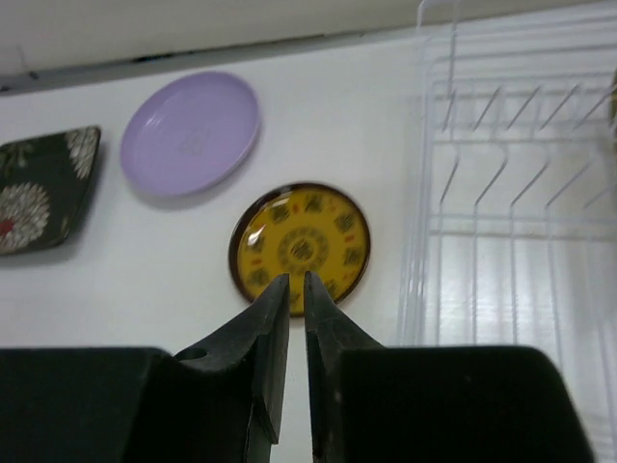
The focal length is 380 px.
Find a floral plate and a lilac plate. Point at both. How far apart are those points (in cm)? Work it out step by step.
Floral plate: at (45, 171), depth ≈ 54.4 cm
Lilac plate: at (194, 130), depth ≈ 51.0 cm
Difference in the image plane ≈ 23.1 cm
Depth difference = 54.4 - 51.0 = 3.4 cm
Total distance = √(difference in the image plane² + depth difference²) = √(23.1² + 3.4²) = 23.3 cm
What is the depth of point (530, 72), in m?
0.430
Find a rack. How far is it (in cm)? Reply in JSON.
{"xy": [511, 264], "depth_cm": 34.5}
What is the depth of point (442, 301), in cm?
34.6
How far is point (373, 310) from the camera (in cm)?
35.7
